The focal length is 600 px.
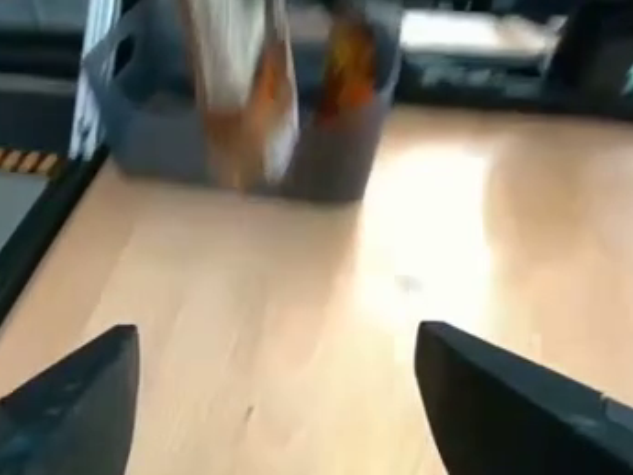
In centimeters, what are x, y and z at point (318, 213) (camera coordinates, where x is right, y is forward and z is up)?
(0.0, 39.3, 1.5)

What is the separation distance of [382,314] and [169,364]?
11.7cm

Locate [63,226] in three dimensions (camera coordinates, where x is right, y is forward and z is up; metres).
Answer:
(-0.163, 0.368, 0.007)

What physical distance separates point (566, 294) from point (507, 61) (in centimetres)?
24.4

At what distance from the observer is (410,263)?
1.193ft

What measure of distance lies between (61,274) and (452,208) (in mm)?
249

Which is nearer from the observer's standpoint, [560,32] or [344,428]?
[344,428]

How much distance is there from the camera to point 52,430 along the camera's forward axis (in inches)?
2.47

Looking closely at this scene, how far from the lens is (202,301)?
12.94 inches

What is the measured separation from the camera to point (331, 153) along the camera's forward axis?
37.0cm

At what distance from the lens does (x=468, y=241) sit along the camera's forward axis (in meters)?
0.38

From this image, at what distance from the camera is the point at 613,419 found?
7.4 cm

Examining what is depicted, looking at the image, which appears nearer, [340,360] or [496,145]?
[340,360]

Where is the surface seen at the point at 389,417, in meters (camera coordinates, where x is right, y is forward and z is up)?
(0.033, 0.285, -0.083)

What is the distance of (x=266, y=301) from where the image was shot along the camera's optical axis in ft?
1.09

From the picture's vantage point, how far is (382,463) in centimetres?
26.7

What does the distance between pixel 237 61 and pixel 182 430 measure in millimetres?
183

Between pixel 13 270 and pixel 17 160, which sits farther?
pixel 17 160

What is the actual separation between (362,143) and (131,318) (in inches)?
6.70

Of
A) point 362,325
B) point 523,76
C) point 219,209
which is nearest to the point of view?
point 362,325

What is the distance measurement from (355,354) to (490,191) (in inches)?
6.76

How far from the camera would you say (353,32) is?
35.4 cm

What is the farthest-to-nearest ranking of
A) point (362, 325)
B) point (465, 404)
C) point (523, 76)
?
point (523, 76) → point (362, 325) → point (465, 404)
